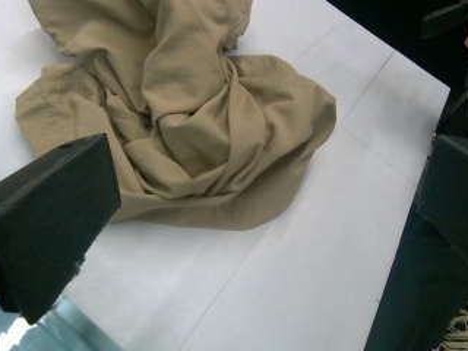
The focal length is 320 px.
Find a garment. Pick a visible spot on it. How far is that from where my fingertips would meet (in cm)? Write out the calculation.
Where the fingertips would meet: at (259, 161), depth ≈ 10.8 cm
Garment: at (185, 125), depth ≈ 19.2 cm
Ahead = object depth − fingertip depth = 19.2 − 10.8 = 8.4 cm
Right of the fingertips ≈ -4.1 cm
Down from the fingertips ≈ -2.6 cm
Total distance = √(ahead² + right² + down²) = √(8.4² + (-4.1)² + (-2.6)²) = 9.7 cm
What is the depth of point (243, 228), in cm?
24.5
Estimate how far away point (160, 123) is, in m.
0.201
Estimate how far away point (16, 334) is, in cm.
16.3
